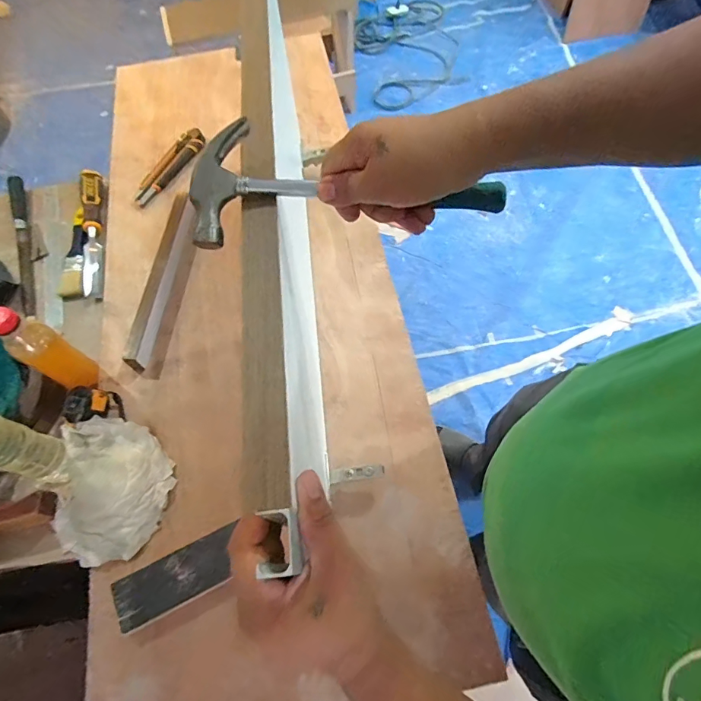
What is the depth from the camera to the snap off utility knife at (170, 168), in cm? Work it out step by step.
Opposite edges: (201, 132), (135, 202)
Real size across the line of sight: about 17.7 cm
Size in pixels = sqrt((201 - 135)^2 + (202 - 132)^2) = 96 px
Focal length: about 450 px
Distance from the camera = focal length * real size / size in pixels = 450 * 17.7 / 96 = 83.0 cm
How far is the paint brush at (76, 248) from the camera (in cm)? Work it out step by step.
Opposite edges: (80, 206), (74, 299)
Real size across the line of sight: about 15.6 cm
Size in pixels = sqrt((80 - 74)^2 + (299 - 206)^2) = 93 px
Distance from the camera = focal length * real size / size in pixels = 450 * 15.6 / 93 = 75.5 cm
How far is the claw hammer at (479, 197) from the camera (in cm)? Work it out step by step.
Opposite edges: (193, 229), (506, 189)
Real size across the line of sight: about 25.1 cm
Size in pixels = sqrt((506 - 193)^2 + (229 - 189)^2) = 316 px
Distance from the camera = focal length * real size / size in pixels = 450 * 25.1 / 316 = 35.7 cm
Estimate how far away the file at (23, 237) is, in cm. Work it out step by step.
Opposite edges: (15, 175), (32, 315)
Real size across the line of sight: about 24.6 cm
Size in pixels = sqrt((32 - 15)^2 + (315 - 175)^2) = 141 px
Distance from the camera = focal length * real size / size in pixels = 450 * 24.6 / 141 = 78.5 cm
